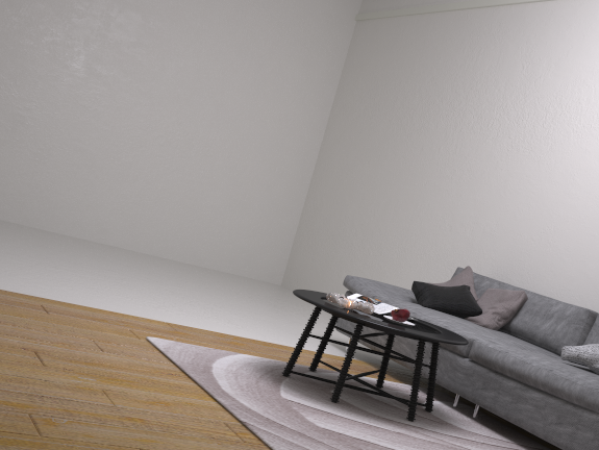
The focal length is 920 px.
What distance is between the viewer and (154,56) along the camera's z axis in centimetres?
892

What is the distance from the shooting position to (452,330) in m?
5.26

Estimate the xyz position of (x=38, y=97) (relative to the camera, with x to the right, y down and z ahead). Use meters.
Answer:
(-2.37, -1.16, 8.51)

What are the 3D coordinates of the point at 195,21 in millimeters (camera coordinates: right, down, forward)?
(-1009, -1977, 9036)

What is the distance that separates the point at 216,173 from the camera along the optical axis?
935 cm

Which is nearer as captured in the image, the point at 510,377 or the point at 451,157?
the point at 510,377

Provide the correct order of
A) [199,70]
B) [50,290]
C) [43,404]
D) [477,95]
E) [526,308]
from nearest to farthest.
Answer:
[43,404], [50,290], [526,308], [477,95], [199,70]

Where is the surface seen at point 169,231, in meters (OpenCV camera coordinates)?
(-1.29, 0.07, 9.23)

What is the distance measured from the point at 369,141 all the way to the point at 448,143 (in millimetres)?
1319

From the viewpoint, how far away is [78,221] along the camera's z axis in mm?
8835

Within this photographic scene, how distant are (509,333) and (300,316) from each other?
213 cm

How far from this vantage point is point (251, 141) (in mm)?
9465

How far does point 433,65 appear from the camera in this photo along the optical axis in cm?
824

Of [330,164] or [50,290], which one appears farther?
[330,164]

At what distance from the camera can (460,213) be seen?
7366 mm

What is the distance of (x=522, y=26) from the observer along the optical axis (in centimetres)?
725

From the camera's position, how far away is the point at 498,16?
298 inches

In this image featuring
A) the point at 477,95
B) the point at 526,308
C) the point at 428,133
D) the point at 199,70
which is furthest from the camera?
the point at 199,70

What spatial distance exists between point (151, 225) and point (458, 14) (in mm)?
3568

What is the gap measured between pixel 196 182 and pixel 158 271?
1.54m

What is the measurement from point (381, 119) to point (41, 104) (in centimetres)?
315

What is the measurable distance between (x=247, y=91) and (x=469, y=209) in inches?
121

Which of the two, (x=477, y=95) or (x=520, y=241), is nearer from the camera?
(x=520, y=241)
